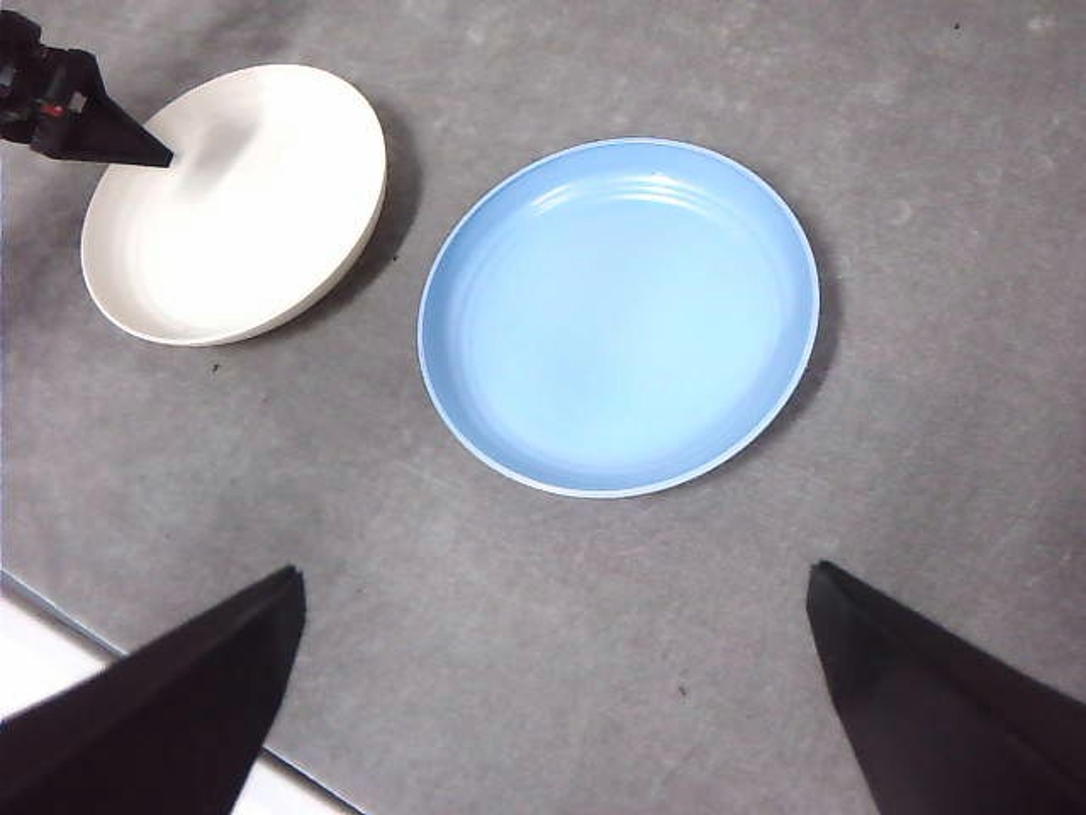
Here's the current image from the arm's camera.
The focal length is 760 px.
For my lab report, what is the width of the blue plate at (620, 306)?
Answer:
0.198 m
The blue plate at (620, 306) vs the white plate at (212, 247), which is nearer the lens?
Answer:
The blue plate
